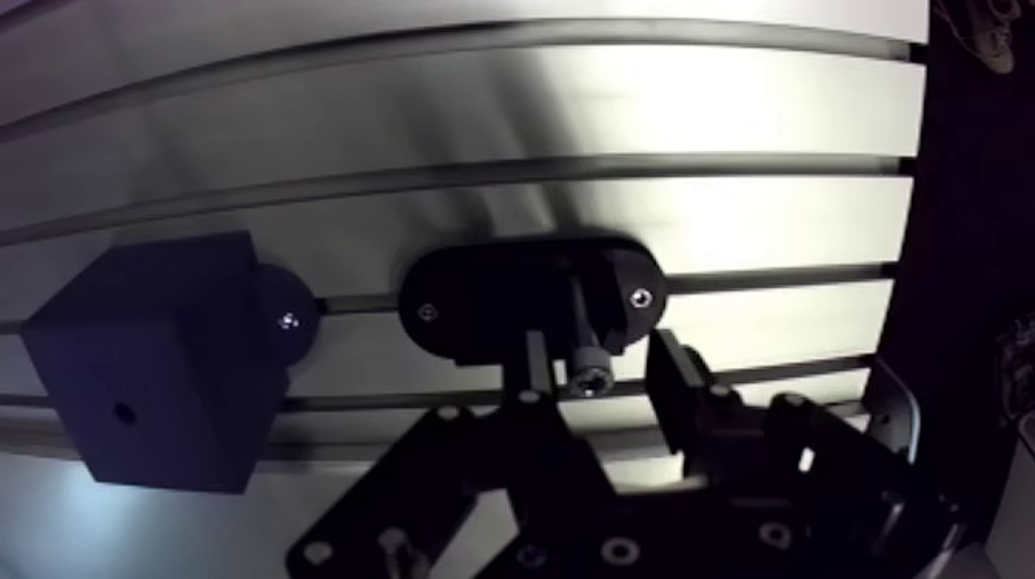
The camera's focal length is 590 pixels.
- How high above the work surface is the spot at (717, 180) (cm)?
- 0.0 centimeters
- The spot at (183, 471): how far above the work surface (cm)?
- 6.7 centimeters
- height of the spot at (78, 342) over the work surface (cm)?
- 6.8 centimeters
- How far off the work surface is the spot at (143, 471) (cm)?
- 6.7 centimeters
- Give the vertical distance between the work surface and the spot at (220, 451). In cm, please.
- 6.7 centimeters
